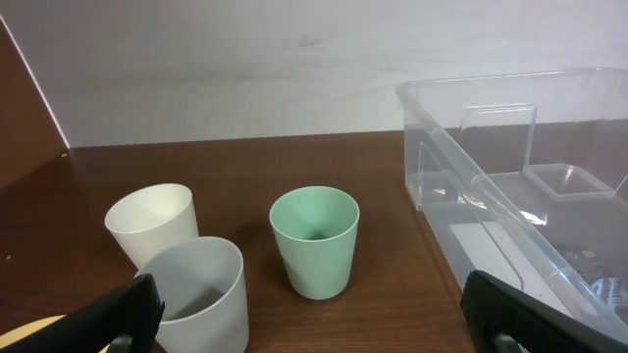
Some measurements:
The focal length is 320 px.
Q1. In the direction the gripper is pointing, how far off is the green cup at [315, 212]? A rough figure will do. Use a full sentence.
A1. Only counting the approach direction, the green cup at [315, 212] is forward of the fingertip plane by 0.20 m.

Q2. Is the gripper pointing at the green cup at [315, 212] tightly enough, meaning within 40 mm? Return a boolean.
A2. false

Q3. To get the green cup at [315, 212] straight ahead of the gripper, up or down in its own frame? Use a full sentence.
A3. For pointing at the green cup at [315, 212], the required vertical shift in the gripper frame is down.

